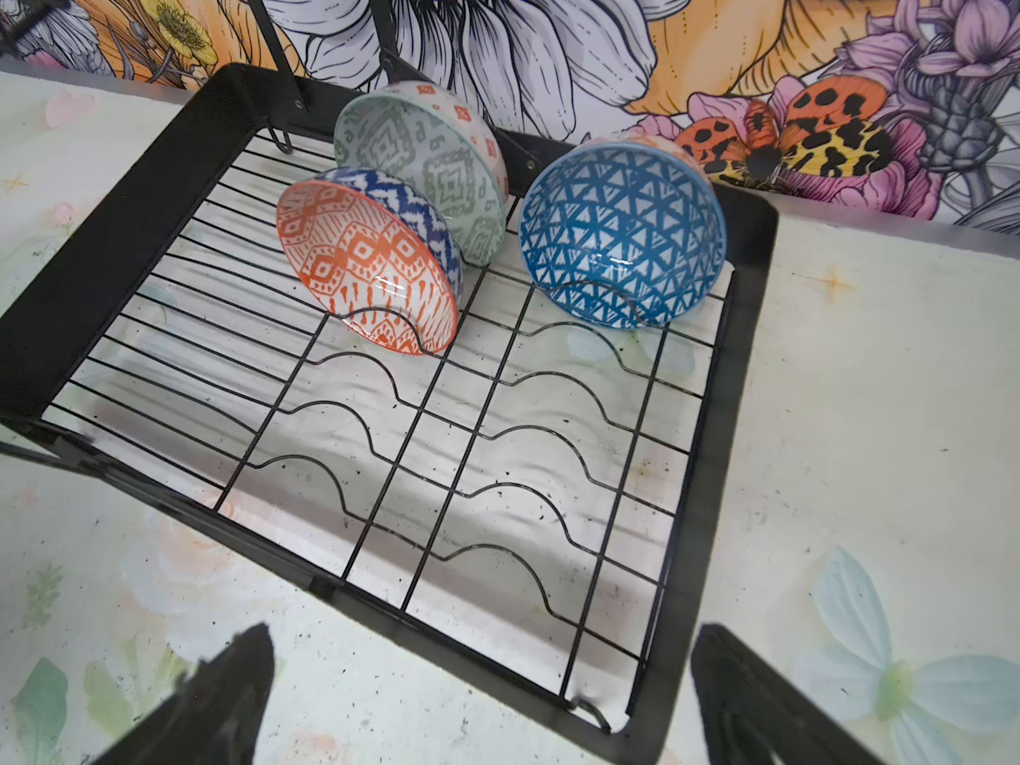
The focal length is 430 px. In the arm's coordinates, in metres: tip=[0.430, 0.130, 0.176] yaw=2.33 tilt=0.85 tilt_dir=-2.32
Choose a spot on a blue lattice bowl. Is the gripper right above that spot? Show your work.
Blue lattice bowl: pixel (619, 233)
Going straight down, the gripper lands at: (502, 614)
Error right in the image ≈ 0.087 m
Error up in the image ≈ 0.221 m
Image right, in the arm's axes = (cos(yaw), sin(yaw)) = (cos(2.33), sin(2.33)) = (-0.688, 0.725)
Image up, in the arm's axes = (-sin(yaw), cos(yaw)) = (-0.725, -0.688)
Move = error right × image right + error up × image up = 0.087 × (-0.688, 0.725) + 0.221 × (-0.725, -0.688) = (-0.220, -0.089) m
Goal = tip + move = (0.430, 0.130) + (-0.220, -0.089) = (0.210, 0.041) m
Distance to move = √((-0.220)² + (-0.089)²) = 0.237 m
Lined up (within 0.02 m)? 0.237 ≥ 0.02, so no
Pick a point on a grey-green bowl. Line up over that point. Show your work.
Grey-green bowl: pixel (427, 153)
Going straight down, the gripper lands at: (502, 614)
Error right in the image ≈ -0.043 m
Error up in the image ≈ 0.277 m
Image right, in the arm's axes = (cos(yaw), sin(yaw)) = (cos(2.33), sin(2.33)) = (-0.688, 0.725)
Image up, in the arm's axes = (-sin(yaw), cos(yaw)) = (-0.725, -0.688)
Move = error right × image right + error up × image up = -0.043 × (-0.688, 0.725) + 0.277 × (-0.725, -0.688) = (-0.171, -0.222) m
Goal = tip + move = (0.430, 0.130) + (-0.171, -0.222) = (0.259, -0.092) m
Distance to move = √((-0.171)² + (-0.222)²) = 0.280 m
Already lined up (within 0.02 m)? 0.280 ≥ 0.02, so no
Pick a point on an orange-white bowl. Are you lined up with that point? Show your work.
Orange-white bowl: pixel (368, 264)
Going straight down, the gripper lands at: (502, 614)
Error right in the image ≈ -0.087 m
Error up in the image ≈ 0.208 m
Image right, in the arm's axes = (cos(yaw), sin(yaw)) = (cos(2.33), sin(2.33)) = (-0.688, 0.725)
Image up, in the arm's axes = (-sin(yaw), cos(yaw)) = (-0.725, -0.688)
Move = error right × image right + error up × image up = -0.087 × (-0.688, 0.725) + 0.208 × (-0.725, -0.688) = (-0.091, -0.206) m
Goal = tip + move = (0.430, 0.130) + (-0.091, -0.206) = (0.339, -0.076) m
Distance to move = √((-0.091)² + (-0.206)²) = 0.225 m
Lined up (within 0.02 m)? 0.225 ≥ 0.02, so no
